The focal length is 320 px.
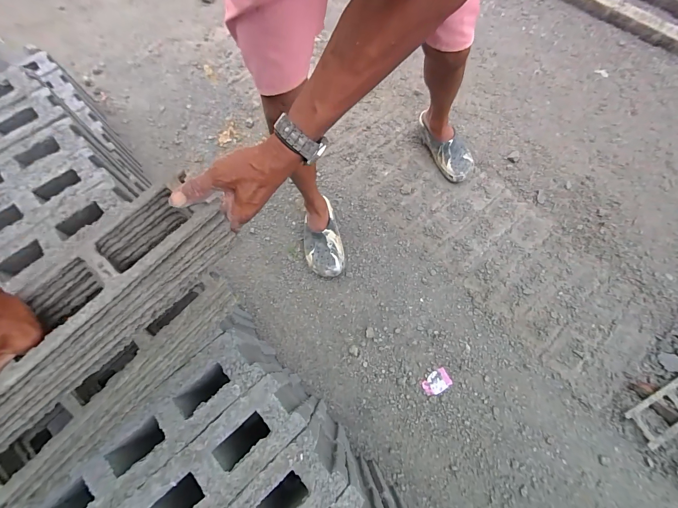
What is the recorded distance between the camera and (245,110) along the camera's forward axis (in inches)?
46.83

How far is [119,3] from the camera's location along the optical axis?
145.1cm

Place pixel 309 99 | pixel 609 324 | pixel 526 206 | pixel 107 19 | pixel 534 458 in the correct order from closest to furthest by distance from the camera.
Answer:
pixel 309 99, pixel 534 458, pixel 609 324, pixel 526 206, pixel 107 19

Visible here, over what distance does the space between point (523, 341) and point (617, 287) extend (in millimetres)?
362

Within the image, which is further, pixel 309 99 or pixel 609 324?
pixel 609 324

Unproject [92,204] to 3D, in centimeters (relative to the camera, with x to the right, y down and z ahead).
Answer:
(-46.3, -9.4, 59.3)

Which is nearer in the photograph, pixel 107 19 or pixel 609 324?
pixel 609 324

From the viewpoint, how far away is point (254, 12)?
42.8 centimetres

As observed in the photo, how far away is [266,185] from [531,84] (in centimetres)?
135.6

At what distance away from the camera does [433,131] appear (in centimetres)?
99.0

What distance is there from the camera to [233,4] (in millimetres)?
429

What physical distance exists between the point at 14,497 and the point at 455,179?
118.1cm

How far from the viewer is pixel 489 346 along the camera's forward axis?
898 millimetres

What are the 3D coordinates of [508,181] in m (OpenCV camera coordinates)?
(0.582, -0.250, 1.083)

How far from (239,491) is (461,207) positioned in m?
0.950

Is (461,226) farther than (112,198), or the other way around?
(461,226)

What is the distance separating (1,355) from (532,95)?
5.143 ft

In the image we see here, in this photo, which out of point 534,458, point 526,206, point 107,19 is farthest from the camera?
point 107,19

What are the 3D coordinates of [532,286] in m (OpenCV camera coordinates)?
(0.585, 0.098, 0.954)

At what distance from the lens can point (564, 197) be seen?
105.5cm

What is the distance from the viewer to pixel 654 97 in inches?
48.67

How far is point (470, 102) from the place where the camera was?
1197 mm

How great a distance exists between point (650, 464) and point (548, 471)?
26.3cm
